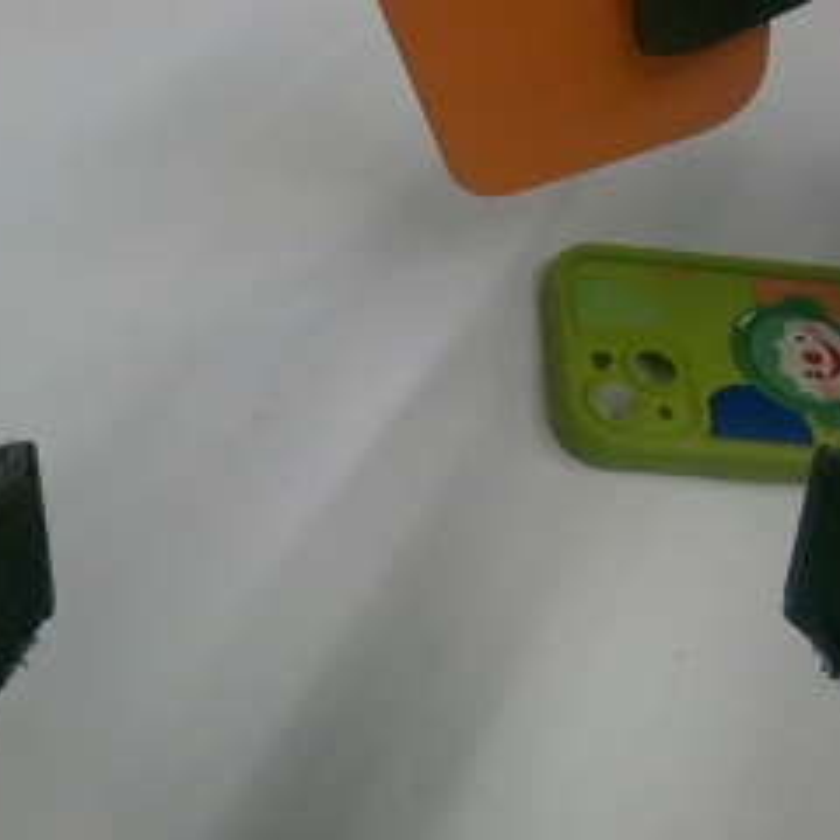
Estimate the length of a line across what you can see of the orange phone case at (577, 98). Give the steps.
Physical span ~ 7.5 cm
Endpoints: (418, 98), (747, 98)
Span in the image = 747 - 418 = 329 px
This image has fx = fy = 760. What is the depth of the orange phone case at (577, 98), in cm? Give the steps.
Depth = focal length * physical span / span in the image = 760 * 7.5 / 329 = 17.3 cm
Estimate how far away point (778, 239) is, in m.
0.266
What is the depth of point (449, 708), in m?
0.179
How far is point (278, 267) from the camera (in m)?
0.245
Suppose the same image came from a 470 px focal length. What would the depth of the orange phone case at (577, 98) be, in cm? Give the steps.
Depth = focal length * physical span / span in the image = 470 * 7.5 / 329 = 10.7 cm
